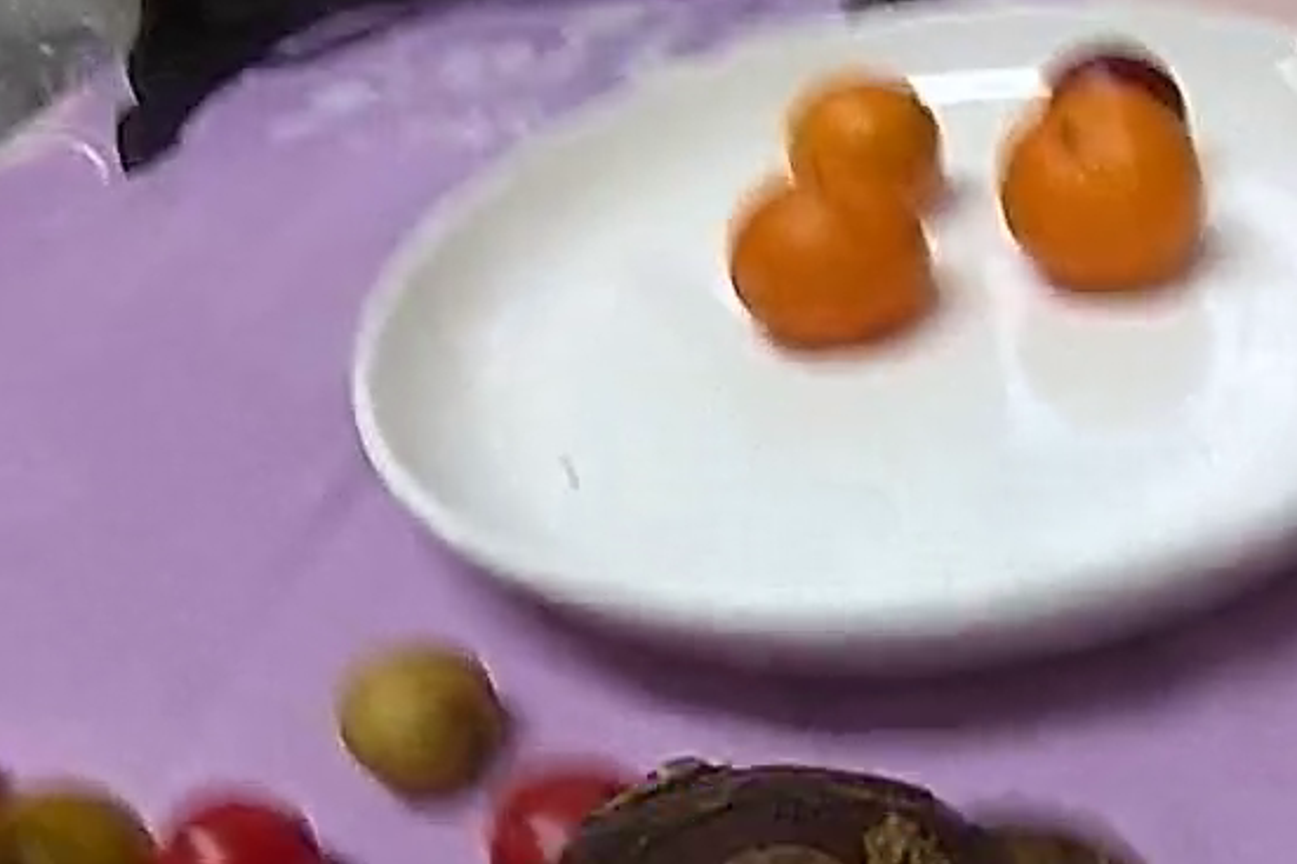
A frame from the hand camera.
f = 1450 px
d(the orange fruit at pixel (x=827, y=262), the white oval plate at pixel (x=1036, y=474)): 6.8 cm
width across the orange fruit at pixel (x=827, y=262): 4.4 cm
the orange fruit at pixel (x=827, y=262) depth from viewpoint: 30.8 cm
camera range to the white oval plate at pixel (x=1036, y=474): 27.9 cm
